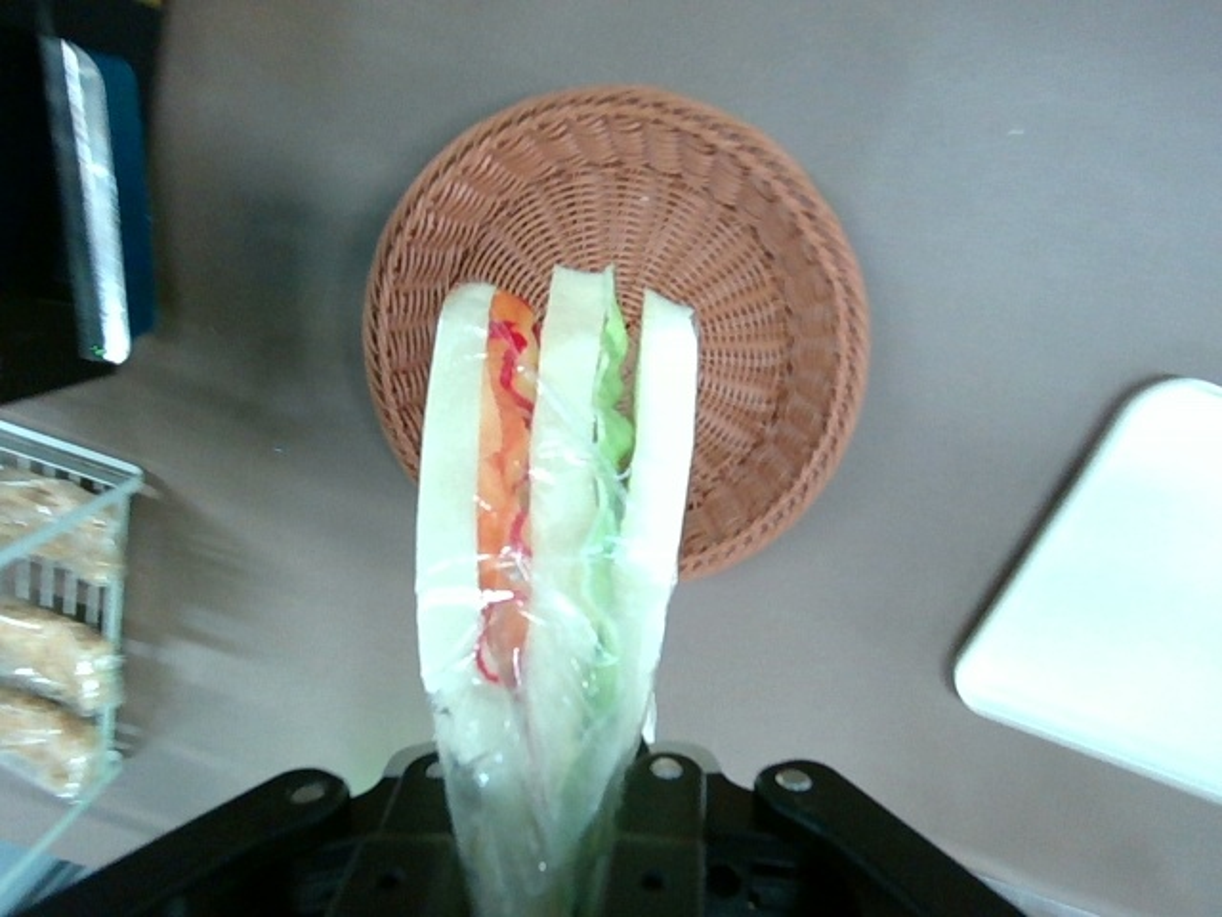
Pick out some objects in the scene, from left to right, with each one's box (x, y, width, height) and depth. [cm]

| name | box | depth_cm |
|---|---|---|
| plastic-wrapped bread | [0, 596, 122, 120] | 55.5 |
| plastic-wrapped bread | [0, 688, 107, 111] | 56.6 |
| plastic-wrapped bread | [0, 468, 124, 117] | 51.5 |
| brown wicker basket | [365, 86, 504, 493] | 43.0 |

